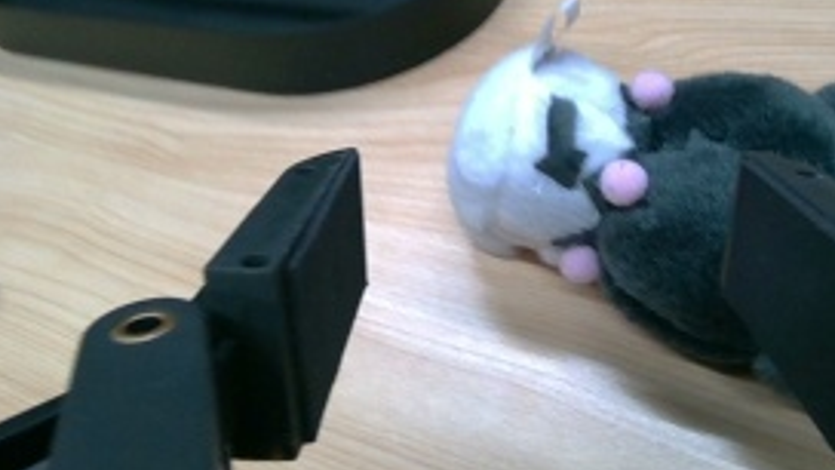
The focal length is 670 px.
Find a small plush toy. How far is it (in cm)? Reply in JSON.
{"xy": [594, 164], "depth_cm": 15.7}
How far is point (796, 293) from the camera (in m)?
0.084
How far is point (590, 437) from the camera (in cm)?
15.4
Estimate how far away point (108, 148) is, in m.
0.258
